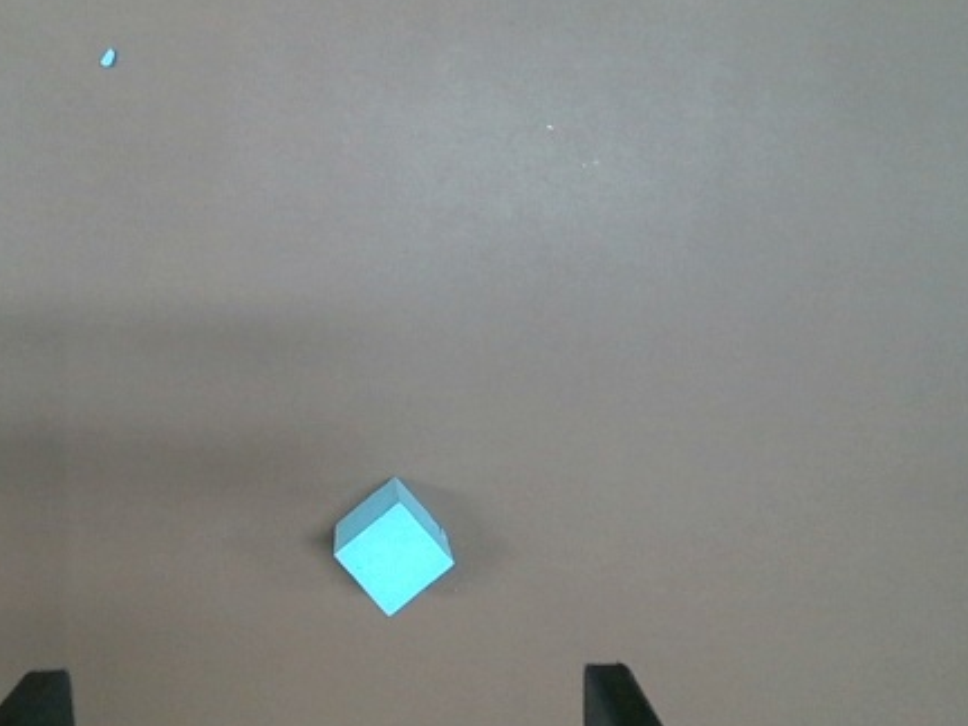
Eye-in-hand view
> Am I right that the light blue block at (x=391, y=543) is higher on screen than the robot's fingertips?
Yes.
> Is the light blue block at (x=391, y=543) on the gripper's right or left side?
Right!
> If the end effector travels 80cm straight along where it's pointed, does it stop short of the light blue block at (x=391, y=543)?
No.
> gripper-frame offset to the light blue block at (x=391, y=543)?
1.7cm right, 11.0cm down, 40.9cm forward.
